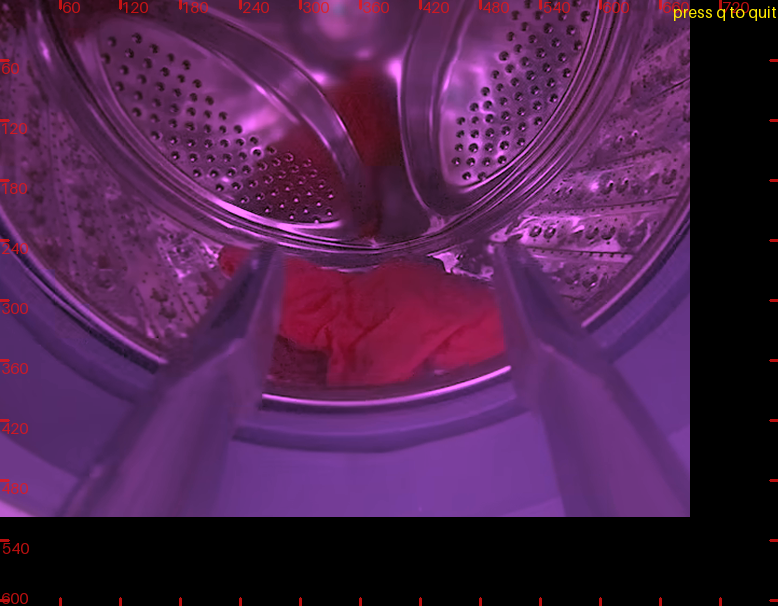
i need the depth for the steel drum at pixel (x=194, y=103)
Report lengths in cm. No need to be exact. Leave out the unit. 52
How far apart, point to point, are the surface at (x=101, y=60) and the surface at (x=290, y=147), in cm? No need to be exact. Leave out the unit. 18
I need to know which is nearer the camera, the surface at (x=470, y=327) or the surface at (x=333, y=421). surface at (x=333, y=421)
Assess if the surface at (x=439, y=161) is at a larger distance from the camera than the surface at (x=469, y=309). Yes.
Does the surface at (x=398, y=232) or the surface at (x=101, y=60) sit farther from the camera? surface at (x=398, y=232)
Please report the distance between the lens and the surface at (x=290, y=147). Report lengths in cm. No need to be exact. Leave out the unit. 54
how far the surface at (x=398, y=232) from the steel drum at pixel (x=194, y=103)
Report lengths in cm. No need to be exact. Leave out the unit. 25
